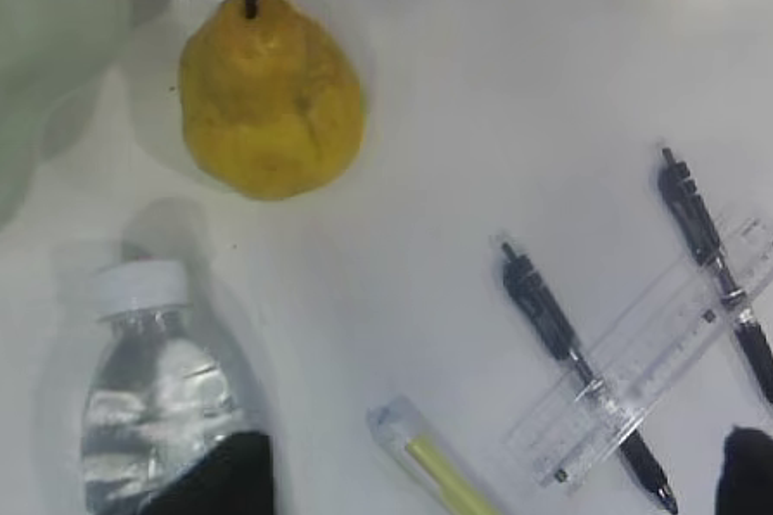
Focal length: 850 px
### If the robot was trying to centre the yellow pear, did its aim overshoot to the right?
yes

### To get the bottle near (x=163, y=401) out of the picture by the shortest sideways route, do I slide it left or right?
left

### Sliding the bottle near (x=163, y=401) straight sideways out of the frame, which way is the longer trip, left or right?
right

